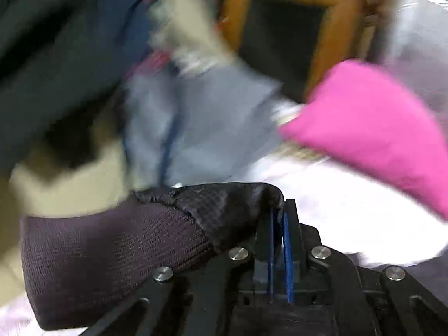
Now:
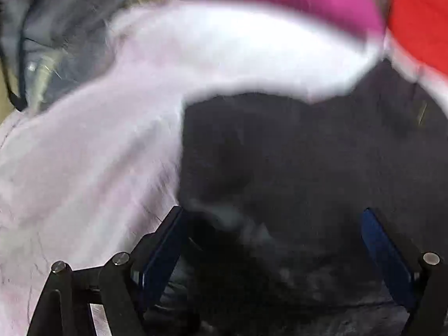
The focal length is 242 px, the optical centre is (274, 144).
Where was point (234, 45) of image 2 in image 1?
[366, 217]
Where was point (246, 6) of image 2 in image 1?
[379, 183]
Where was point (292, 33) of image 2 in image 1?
[408, 211]
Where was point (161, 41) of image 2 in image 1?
[302, 197]
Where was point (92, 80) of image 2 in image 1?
hidden
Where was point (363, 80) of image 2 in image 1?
[447, 250]
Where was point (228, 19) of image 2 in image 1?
[364, 193]
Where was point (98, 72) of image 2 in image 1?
hidden
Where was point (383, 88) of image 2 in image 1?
out of view
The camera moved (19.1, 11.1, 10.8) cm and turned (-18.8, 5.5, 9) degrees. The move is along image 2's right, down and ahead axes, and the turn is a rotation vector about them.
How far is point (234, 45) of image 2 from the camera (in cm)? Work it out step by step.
Same point in image 1: (366, 217)
Lens distortion: too large to triangulate
Depth ≈ 32.3 cm
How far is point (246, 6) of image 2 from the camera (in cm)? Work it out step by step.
Same point in image 1: (379, 183)
Lens distortion: too large to triangulate
Depth ≈ 31.7 cm
